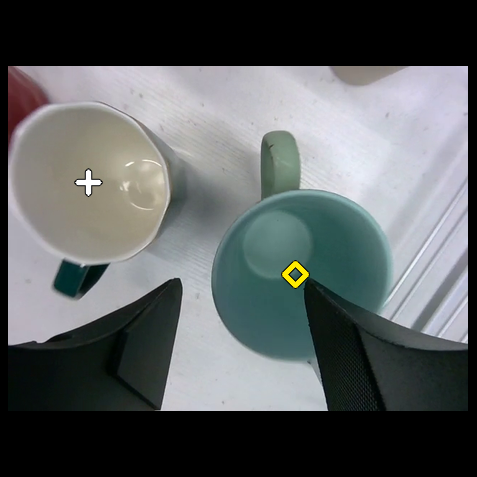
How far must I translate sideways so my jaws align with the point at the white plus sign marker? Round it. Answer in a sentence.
Compared with the fingertips, the point at the white plus sign marker sits off to the side by 0.09 m to the left.
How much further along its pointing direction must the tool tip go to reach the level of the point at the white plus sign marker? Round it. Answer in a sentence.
For the fingertips to be even with the point at the white plus sign marker, the arm must advance 0.06 m.
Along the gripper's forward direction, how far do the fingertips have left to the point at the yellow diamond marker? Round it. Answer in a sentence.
The gripper's remaining advance to be level with the point at the yellow diamond marker is 0.06 m.
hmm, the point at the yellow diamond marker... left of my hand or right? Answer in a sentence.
The side of the gripper that the point at the yellow diamond marker is on is the right.
